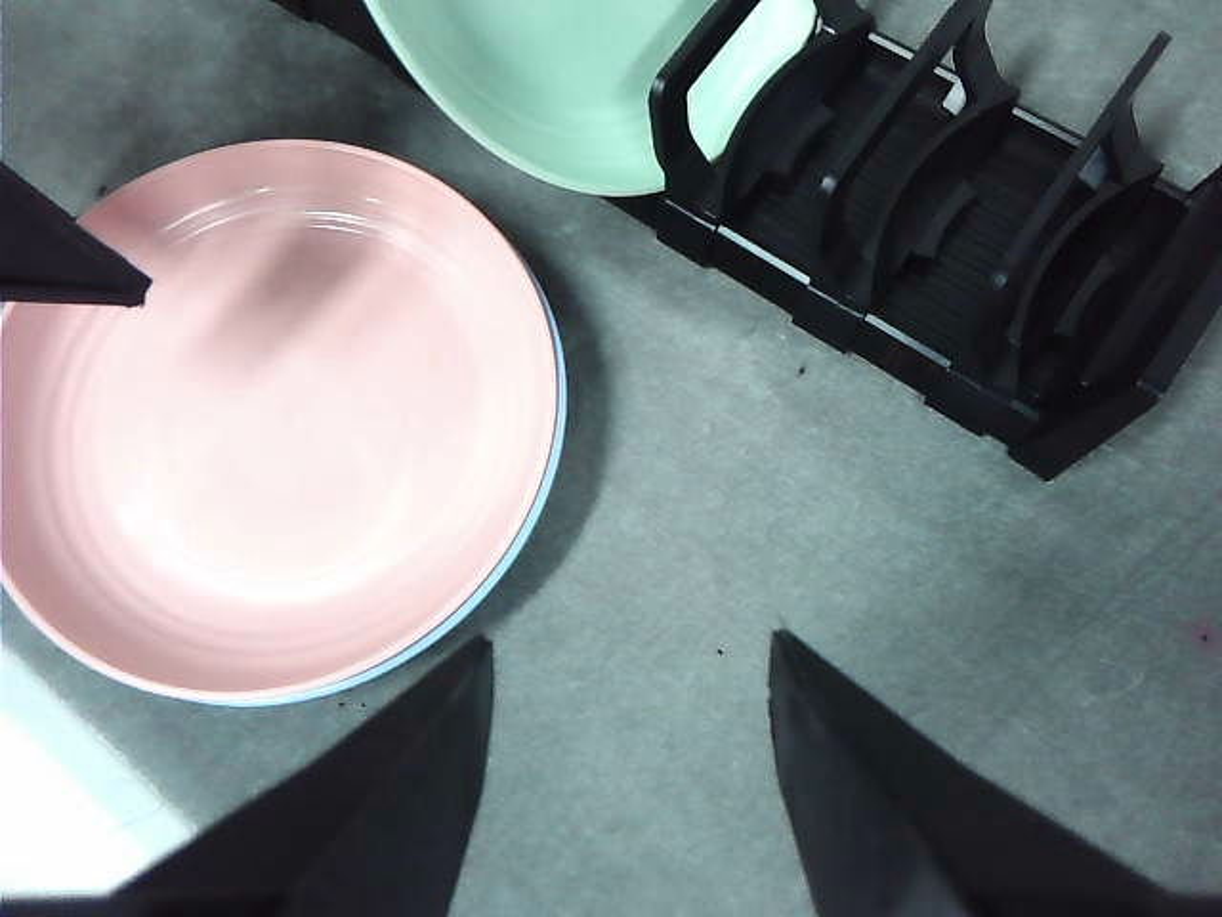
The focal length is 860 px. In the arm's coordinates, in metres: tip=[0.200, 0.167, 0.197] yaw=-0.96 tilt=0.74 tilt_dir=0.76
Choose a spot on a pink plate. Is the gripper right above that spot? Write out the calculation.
Pink plate: pixel (268, 421)
Going straight down, the gripper lands at: (693, 732)
Error right in the image: about -0.156 m
Error up in the image: about 0.110 m
Image right, in the arm's axes = (cos(yaw), sin(yaw)) = (cos(-0.96), sin(-0.96)) = (0.574, -0.819)
Image up, in the arm's axes = (-sin(yaw), cos(yaw)) = (0.819, 0.574)
Move = error right * image right + error up * image up = -0.156 * (0.574, -0.819) + 0.110 * (0.819, 0.574) = (0.001, 0.191) m
Target = tip + move = (0.200, 0.167) + (0.001, 0.191) = (0.201, 0.358) m
Distance to move = sqrt(0.001^2 + 0.191^2) = 0.191 m
Lined up (within 0.02 m)? 0.191 >= 0.02, so no
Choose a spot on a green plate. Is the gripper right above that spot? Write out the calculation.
Green plate: pixel (554, 77)
Going straight down, the gripper lands at: (693, 732)
Error right in the image: about -0.042 m
Error up in the image: about 0.215 m
Image right, in the arm's axes = (cos(yaw), sin(yaw)) = (cos(-0.96), sin(-0.96)) = (0.574, -0.819)
Image up, in the arm's axes = (-sin(yaw), cos(yaw)) = (0.819, 0.574)
Move = error right * image right + error up * image up = -0.042 * (0.574, -0.819) + 0.215 * (0.819, 0.574) = (0.152, 0.158) m
Target = tip + move = (0.200, 0.167) + (0.152, 0.158) = (0.352, 0.325) m
Distance to move = sqrt(0.152^2 + 0.158^2) = 0.219 m
Lined up (within 0.02 m)? 0.219 >= 0.02, so no
